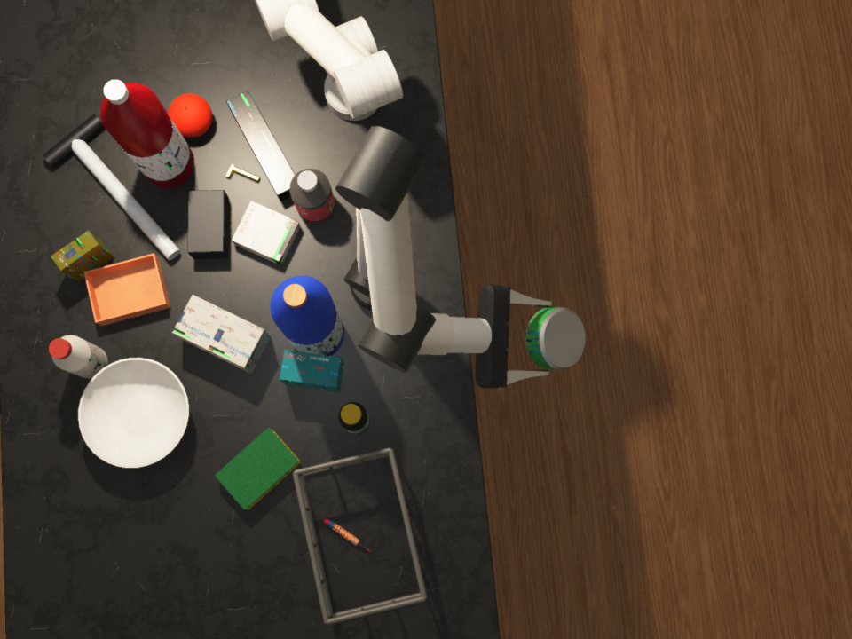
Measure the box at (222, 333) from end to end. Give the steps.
Physical span ≈ 13.8 cm
Edge pixels: (182, 314), (262, 353)
Span in pixels = √((262 − 182)² + (353 − 314)²) = 89 px
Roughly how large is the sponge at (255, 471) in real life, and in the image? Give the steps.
Physical span ≈ 11.5 cm
Edge pixels: (230, 494), (285, 444)
Span in pixels = √((285 − 230)² + (494 − 444)²) = 74 px
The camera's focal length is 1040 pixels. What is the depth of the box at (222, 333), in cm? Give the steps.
Distance from the camera = focal length × physical span ÷ span in pixels = 1040 × 13.8 ÷ 89 = 161.3 cm
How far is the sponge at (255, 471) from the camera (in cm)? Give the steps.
Distance from the camera = focal length × physical span ÷ span in pixels = 1040 × 11.5 ÷ 74 = 161.6 cm
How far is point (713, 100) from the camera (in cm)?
264.4
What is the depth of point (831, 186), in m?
2.60
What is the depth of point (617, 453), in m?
2.48
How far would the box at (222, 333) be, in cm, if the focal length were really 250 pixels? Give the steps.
Distance from the camera = focal length × physical span ÷ span in pixels = 250 × 13.8 ÷ 89 = 38.8 cm
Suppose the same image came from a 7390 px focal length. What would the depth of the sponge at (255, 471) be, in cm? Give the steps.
Distance from the camera = focal length × physical span ÷ span in pixels = 7390 × 11.5 ÷ 74 = 1148.4 cm
